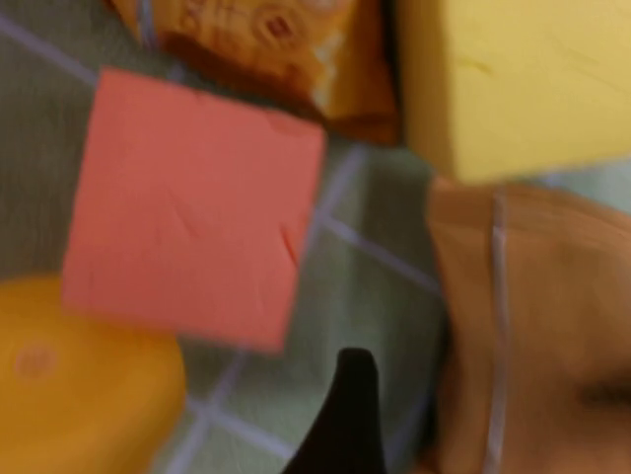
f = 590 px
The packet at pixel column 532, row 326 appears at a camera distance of 152 mm.
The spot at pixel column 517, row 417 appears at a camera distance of 153 mm.
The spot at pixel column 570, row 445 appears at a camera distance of 154 mm.
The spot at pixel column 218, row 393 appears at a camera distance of 148 mm.
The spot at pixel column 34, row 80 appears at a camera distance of 138 mm.
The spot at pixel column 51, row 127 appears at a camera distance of 139 mm.
